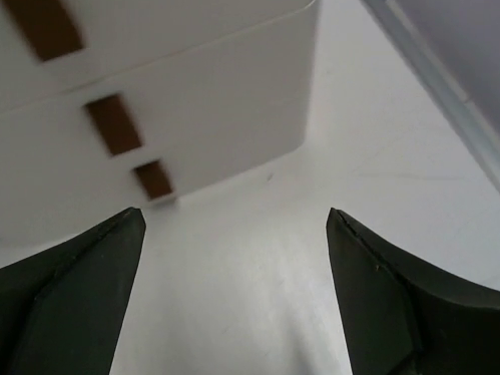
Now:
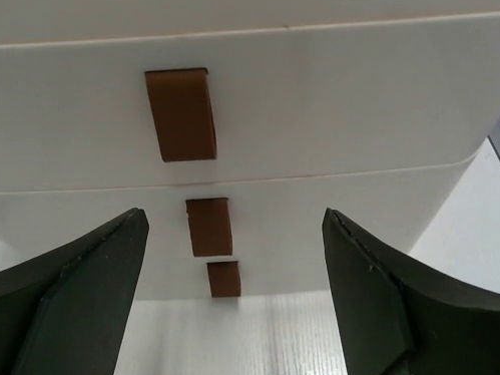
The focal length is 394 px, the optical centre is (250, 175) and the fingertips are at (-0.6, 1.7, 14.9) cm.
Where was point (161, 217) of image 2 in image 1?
[70, 129]
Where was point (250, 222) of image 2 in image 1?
[154, 113]
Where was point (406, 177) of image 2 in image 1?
[270, 32]
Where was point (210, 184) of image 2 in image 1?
[99, 82]
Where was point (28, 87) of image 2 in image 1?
out of view
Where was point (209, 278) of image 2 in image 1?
[142, 184]
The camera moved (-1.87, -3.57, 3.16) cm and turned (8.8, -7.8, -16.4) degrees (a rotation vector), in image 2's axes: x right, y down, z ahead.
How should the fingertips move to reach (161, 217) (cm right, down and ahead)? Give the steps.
Match in image 1: (70, 129)
Lens distortion: small
Without the rotation = (70, 129) rotated by (-8.8, 7.8, 16.4) degrees = (143, 151)
Shift in y = 151 - 217 = -66 px
Pixels from centre = 151 - 175 = -24 px
Depth = (focal length * move down - pixels from centre * move ahead) / shift = (394 * (-3.57) - (-24) * 3.16) / (-66) = (-1406.58 - (-75.84)) / (-66) = -1330.74 / (-66) = 20.2 cm
Right of the camera = (x - centre x) * depth / focal length = (161 - 250) * 20.2 / 394 = -4.6 cm
Down from the camera = (y - centre y) * depth / focal length = (217 - 175) * 20.2 / 394 = 2.2 cm
Offset = (right, down, depth) - fingertips = (-4.6, 2.2, 20.2) - (-0.6, 1.7, 14.9) = (-4.0, 0.5, 5.3) cm
Between the fingers? no
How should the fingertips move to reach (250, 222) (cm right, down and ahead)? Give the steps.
Match in image 1: (154, 113)
Lens distortion: small
Without the rotation = (154, 113) rotated by (-8.8, 7.8, 16.4) degrees = (222, 158)
Shift in y = 158 - 222 = -64 px
Pixels from centre = 158 - 175 = -17 px
Depth = (focal length * move down - pixels from centre * move ahead) / shift = (394 * (-3.57) - (-17) * 3.16) / (-64) = (-1406.58 - (-53.72)) / (-64) = -1352.86 / (-64) = 21.1 cm
Right of the camera = (x - centre x) * depth / focal length = (250 - 250) * 21.1 / 394 = 0.0 cm
Down from the camera = (y - centre y) * depth / focal length = (222 - 175) * 21.1 / 394 = 2.5 cm
Offset = (right, down, depth) - fingertips = (0.0, 2.5, 21.1) - (-0.6, 1.7, 14.9) = (0.6, 0.8, 6.2) cm
Between the fingers? no
